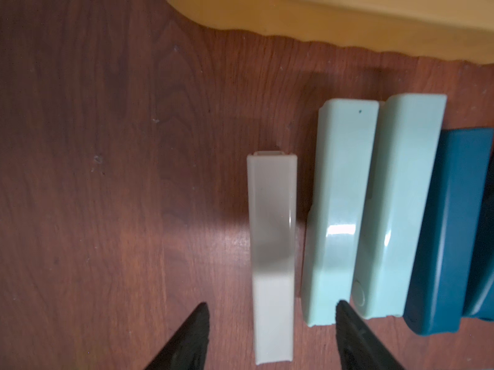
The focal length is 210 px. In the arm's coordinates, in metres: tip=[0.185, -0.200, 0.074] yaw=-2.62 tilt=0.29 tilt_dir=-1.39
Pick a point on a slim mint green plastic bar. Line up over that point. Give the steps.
Slim mint green plastic bar: at (412, 113)
Spot straight below the gripper: (271, 265)
Error right in the image ≈ 0.075 m
Error up in the image ≈ 0.083 m
Image right, in the arm's axes = (cos(yaw), sin(yaw)) = (cos(-2.62), sin(-2.62)) = (-0.867, -0.498)
Image up, in the arm's axes = (-sin(yaw), cos(yaw)) = (0.498, -0.867)
Move = error right · image right + error up · image up = 0.075 · (-0.867, -0.498) + 0.083 · (0.498, -0.867) = (-0.024, -0.109) m
Goal = tip + move = (0.185, -0.200) + (-0.024, -0.109) = (0.161, -0.309) m
Distance to move = √((-0.024)² + (-0.109)²) = 0.112 m
Lined up to begin with (within 0.02 m)? 0.112 ≥ 0.02, so no
